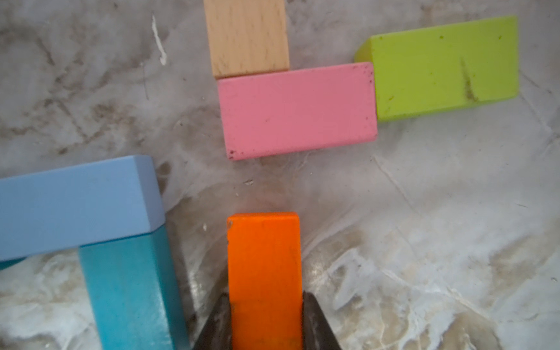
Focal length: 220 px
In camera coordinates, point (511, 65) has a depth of 0.094m.
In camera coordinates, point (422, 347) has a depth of 0.116m.
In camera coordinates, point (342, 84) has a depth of 0.086m.
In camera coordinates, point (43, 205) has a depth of 0.075m.
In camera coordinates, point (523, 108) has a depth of 0.113m.
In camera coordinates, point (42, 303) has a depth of 0.091m.
